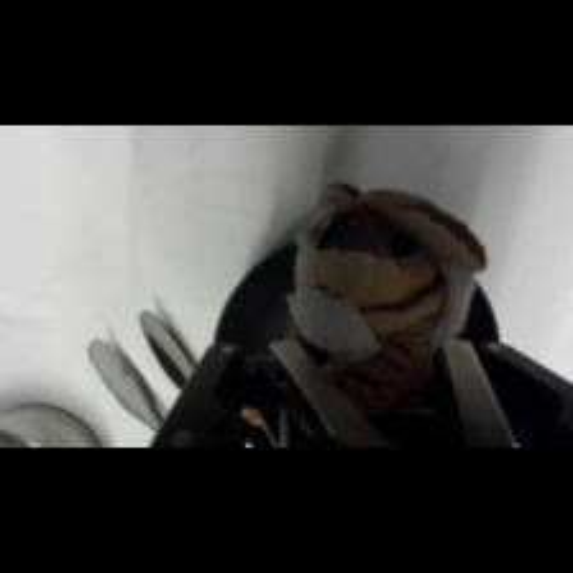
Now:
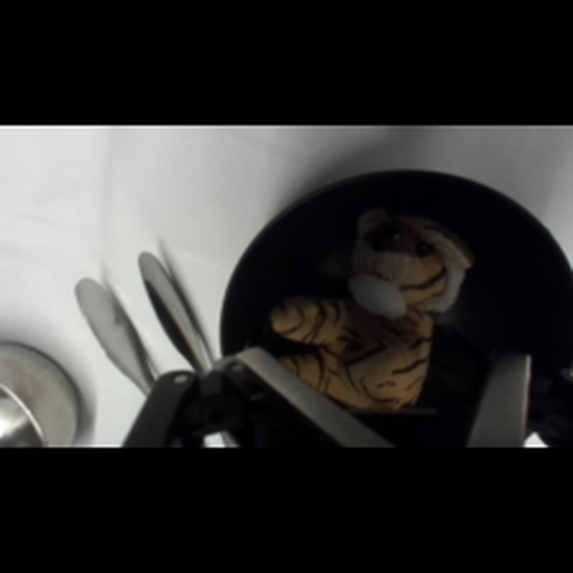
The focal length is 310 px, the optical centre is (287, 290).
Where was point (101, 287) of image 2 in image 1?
[109, 345]
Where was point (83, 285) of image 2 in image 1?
[94, 345]
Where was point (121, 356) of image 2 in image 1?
[133, 403]
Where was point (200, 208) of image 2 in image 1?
[186, 268]
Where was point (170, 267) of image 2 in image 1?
[166, 320]
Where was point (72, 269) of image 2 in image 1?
[83, 333]
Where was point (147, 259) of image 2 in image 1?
[146, 316]
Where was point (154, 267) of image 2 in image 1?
[153, 322]
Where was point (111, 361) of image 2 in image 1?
[124, 408]
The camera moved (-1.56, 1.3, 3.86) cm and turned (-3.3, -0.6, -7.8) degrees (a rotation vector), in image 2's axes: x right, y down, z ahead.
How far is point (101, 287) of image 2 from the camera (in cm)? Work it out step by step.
Match in image 1: (109, 345)
Lens distortion: small
Without the rotation = (109, 345) rotated by (3.3, 0.6, 7.8) degrees = (110, 302)
Shift in y = 302 - 287 = 15 px
Pixels from centre = 302 - 290 = 12 px
Depth = (focal length * move down - pixels from centre * move ahead) / shift = (310 * 1.3 - 12 * 3.86) / 15 = (403 - 46.32) / 15 = 356.68 / 15 = 23.8 cm
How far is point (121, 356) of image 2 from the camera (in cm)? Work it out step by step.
Match in image 1: (133, 403)
Lens distortion: small
Without the rotation = (133, 403) rotated by (3.3, 0.6, 7.8) degrees = (127, 362)
Shift in x = 127 - 121 = 6 px, too small to triangulate
Depth by eye ≈ 24.2 cm
